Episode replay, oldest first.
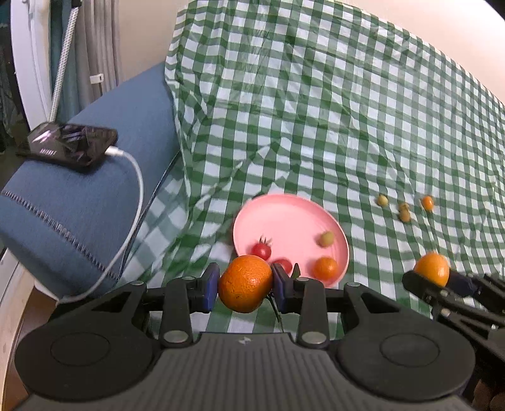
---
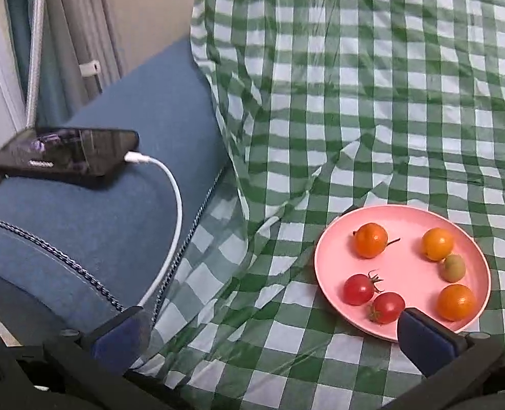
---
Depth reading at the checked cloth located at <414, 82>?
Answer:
610mm
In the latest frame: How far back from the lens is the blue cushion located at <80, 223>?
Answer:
291mm
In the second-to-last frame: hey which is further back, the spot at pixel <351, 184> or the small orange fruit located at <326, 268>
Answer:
the spot at pixel <351, 184>
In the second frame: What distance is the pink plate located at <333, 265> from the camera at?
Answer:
412mm
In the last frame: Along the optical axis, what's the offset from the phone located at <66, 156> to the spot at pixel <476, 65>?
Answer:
246mm
